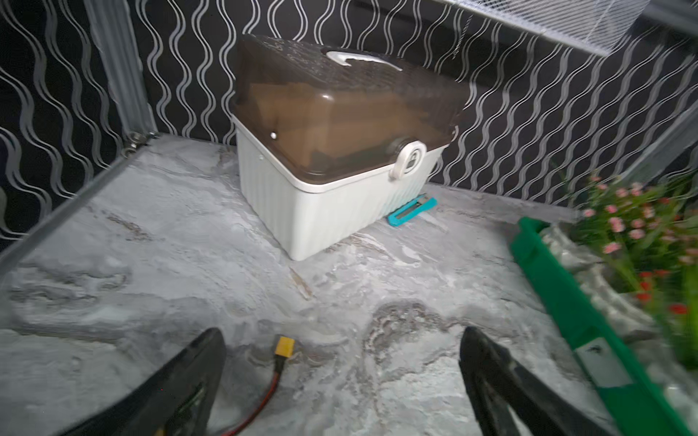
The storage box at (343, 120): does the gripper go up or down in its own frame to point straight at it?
up
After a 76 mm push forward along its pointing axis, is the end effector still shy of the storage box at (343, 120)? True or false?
true
